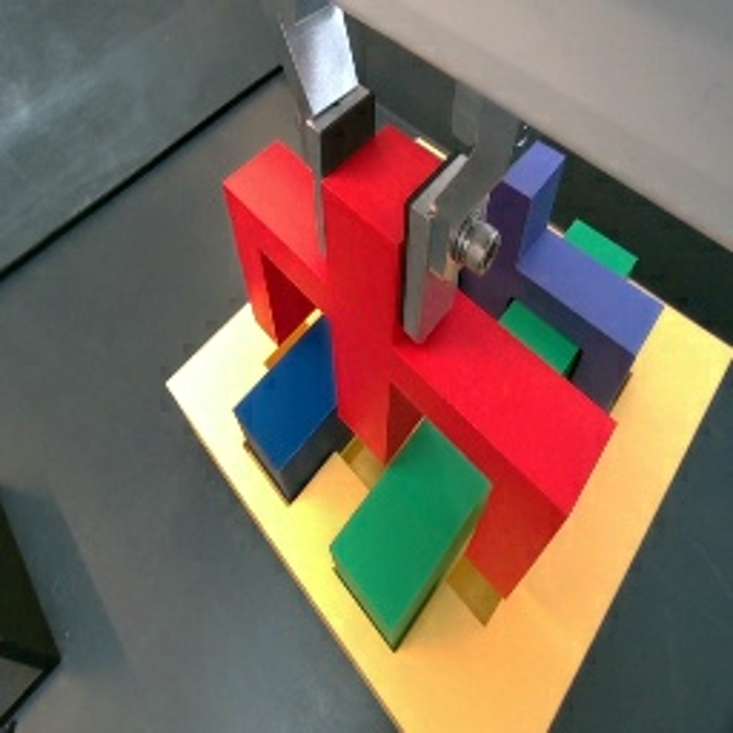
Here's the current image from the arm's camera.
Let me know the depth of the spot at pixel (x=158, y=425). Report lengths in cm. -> It's roughly 31.5 centimeters from the lens.
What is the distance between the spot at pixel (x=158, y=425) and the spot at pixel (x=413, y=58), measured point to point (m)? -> Close to 0.318 meters.
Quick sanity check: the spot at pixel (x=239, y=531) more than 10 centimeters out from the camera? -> Yes.
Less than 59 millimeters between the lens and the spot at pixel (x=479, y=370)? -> No.
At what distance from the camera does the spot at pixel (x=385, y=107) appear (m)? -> Roughly 0.455 meters.
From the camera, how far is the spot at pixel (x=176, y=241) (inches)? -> About 15.5 inches from the camera.
